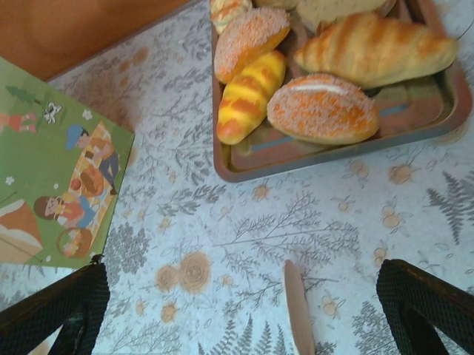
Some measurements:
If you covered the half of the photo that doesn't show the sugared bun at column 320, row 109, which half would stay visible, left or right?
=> right
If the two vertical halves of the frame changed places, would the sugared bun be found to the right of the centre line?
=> no
